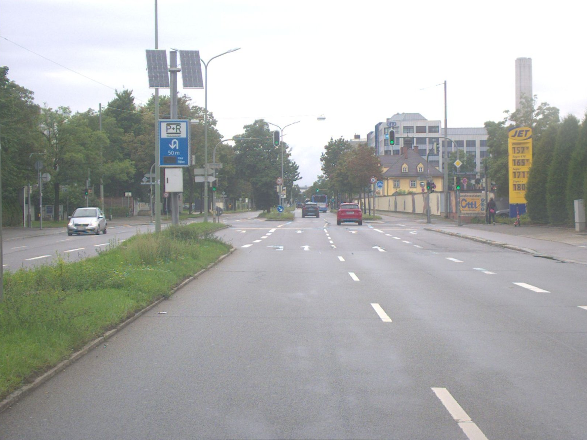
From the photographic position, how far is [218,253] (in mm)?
32548

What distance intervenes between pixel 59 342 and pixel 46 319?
28.2 inches

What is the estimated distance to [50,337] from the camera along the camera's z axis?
1176 centimetres

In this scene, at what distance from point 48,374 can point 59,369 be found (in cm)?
32

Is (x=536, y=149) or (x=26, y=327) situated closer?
(x=26, y=327)

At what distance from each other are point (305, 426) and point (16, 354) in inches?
124

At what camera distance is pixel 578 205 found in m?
62.4

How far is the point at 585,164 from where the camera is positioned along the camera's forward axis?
2295 inches

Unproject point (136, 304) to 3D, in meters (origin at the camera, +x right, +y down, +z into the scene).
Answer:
(-1.97, 1.05, 15.73)

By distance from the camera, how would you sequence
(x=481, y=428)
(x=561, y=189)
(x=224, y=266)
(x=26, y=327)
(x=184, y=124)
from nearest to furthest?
(x=481, y=428) → (x=26, y=327) → (x=224, y=266) → (x=184, y=124) → (x=561, y=189)

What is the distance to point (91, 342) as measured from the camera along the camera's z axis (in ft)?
41.0

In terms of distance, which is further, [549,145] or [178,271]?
[549,145]

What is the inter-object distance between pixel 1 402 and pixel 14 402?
0.90 ft

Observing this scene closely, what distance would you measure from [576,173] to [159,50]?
2926cm

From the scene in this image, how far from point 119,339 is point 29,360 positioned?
3.52m

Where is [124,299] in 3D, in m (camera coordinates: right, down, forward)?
(-2.15, 1.01, 15.96)

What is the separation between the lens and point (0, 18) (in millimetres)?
14769

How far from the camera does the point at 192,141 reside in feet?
131

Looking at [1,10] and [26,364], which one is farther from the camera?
[1,10]

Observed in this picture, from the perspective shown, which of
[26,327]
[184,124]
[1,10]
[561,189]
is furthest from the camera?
[561,189]

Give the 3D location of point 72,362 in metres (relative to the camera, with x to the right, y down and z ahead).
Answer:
(-1.99, 1.27, 11.30)

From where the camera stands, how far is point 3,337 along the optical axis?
1150 centimetres

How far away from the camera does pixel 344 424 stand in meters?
8.57
